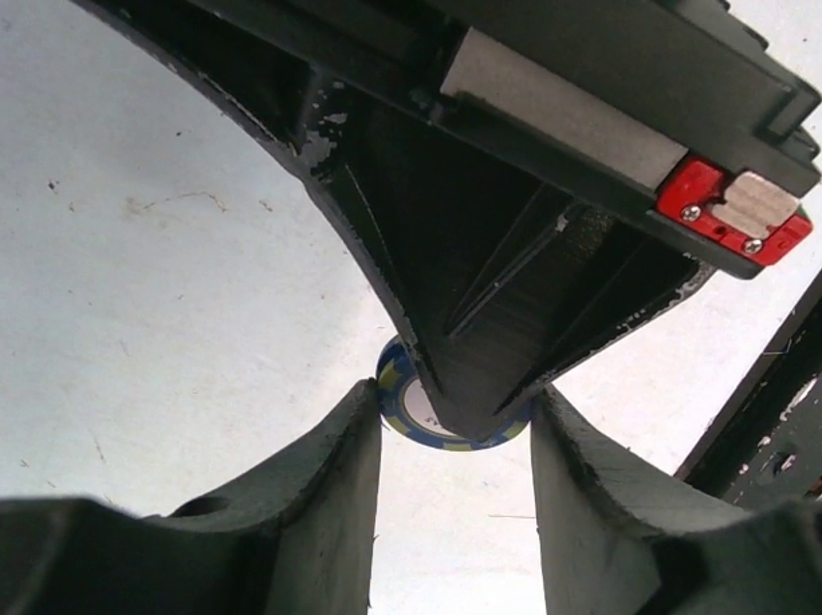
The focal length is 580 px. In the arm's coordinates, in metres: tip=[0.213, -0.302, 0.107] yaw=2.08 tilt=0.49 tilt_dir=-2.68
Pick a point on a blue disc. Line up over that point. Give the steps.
Blue disc: pixel (408, 414)
Where the gripper would land: (458, 392)
Offset right in the picture: about -0.013 m
Offset up in the picture: about -0.003 m
Picture right, in the arm's axes = (cos(yaw), sin(yaw)) = (cos(2.08), sin(2.08)) = (-0.487, 0.873)
Picture up, in the arm's axes = (-sin(yaw), cos(yaw)) = (-0.873, -0.487)
Move = offset right * picture right + offset up * picture up = -0.013 * (-0.487, 0.873) + (-0.003) * (-0.873, -0.487) = (0.009, -0.010) m
Target = tip + move = (0.213, -0.302) + (0.009, -0.010) = (0.222, -0.312) m
Distance to move = sqrt(0.009^2 + (-0.010)^2) = 0.013 m
Lined up before the move (within 0.02 m)? 0.013 < 0.02, so yes
